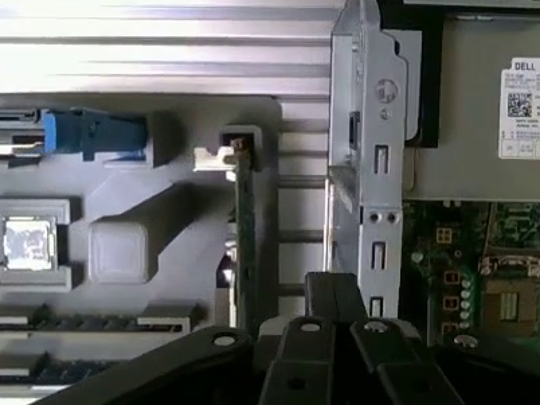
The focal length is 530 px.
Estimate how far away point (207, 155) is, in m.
0.255
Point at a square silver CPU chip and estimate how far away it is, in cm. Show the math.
Pixel: (28, 236)
Opposite edges: (3, 243), (55, 243)
Apparent size = 55 - 3 = 52 px
Physical size ~ 3.6 cm
Depth = focal length * physical size / apparent size = 530 * 3.6 / 52 = 36.7 cm
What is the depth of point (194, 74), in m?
0.376
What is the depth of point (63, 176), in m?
0.370
